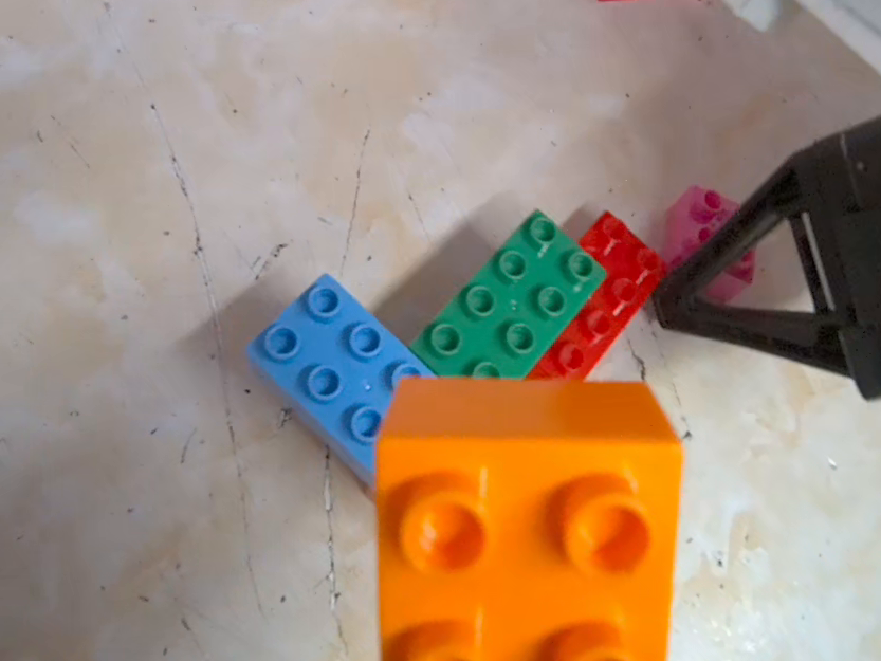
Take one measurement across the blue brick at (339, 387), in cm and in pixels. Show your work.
Physical span ≈ 3.4 cm
Edge pixels: (304, 423), (392, 334)
Span in the image = √((392 - 304)² + (423 - 334)²) = 125 px
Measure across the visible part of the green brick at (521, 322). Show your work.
Physical span ≈ 3.2 cm
Edge pixels: (474, 278), (548, 347)
Span in the image = √((548 - 474)² + (347 - 278)²) = 101 px
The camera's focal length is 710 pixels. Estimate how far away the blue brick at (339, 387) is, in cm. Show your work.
Depth = focal length × physical span / span in the image = 710 × 3.4 / 125 = 19.3 cm
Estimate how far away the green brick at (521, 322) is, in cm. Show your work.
Depth = focal length × physical span / span in the image = 710 × 3.2 / 101 = 22.5 cm
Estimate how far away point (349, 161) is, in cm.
26.4
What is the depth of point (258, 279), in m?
0.24
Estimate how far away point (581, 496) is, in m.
0.07
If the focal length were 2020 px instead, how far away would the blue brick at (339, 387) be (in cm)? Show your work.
Depth = focal length × physical span / span in the image = 2020 × 3.4 / 125 = 54.9 cm
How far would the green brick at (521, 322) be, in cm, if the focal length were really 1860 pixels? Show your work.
Depth = focal length × physical span / span in the image = 1860 × 3.2 / 101 = 58.9 cm
